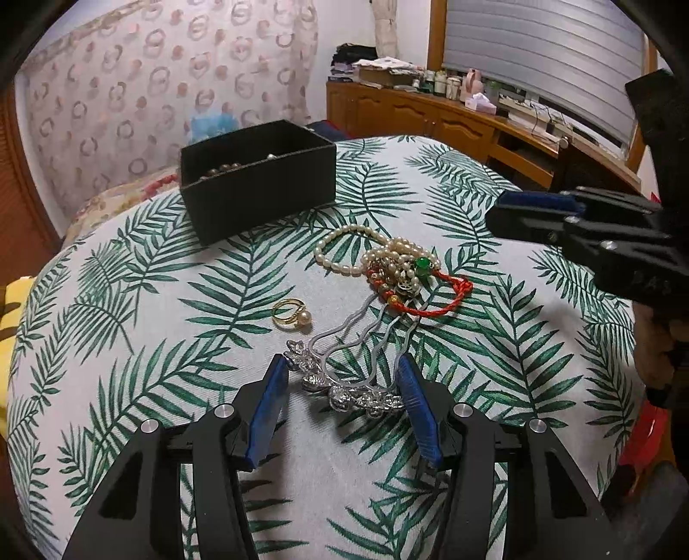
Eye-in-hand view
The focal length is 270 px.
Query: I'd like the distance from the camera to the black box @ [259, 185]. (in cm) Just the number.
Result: 18.2
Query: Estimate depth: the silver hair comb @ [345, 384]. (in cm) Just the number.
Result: 12.3
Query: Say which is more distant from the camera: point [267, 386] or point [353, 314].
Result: point [353, 314]
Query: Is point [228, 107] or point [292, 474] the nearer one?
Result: point [292, 474]
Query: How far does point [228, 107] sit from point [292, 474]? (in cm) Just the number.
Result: 216.5
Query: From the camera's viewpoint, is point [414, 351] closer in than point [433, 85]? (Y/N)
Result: Y
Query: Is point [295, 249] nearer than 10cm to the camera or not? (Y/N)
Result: N
